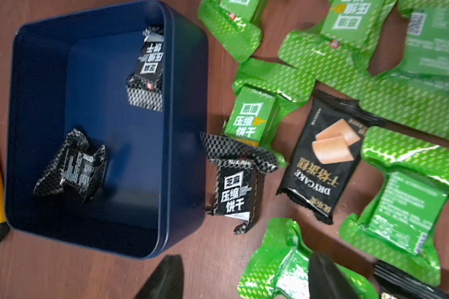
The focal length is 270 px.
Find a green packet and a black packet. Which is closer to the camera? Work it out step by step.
Green packet: at (432, 174), depth ≈ 17.4 cm
Black packet: at (313, 184), depth ≈ 19.5 cm
Depths: 17.4 < 19.5
Closer to the camera: green packet
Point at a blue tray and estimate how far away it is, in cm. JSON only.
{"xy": [75, 52], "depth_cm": 31.8}
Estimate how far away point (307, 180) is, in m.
0.197
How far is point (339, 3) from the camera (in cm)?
19.0
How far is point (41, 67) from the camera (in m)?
0.297
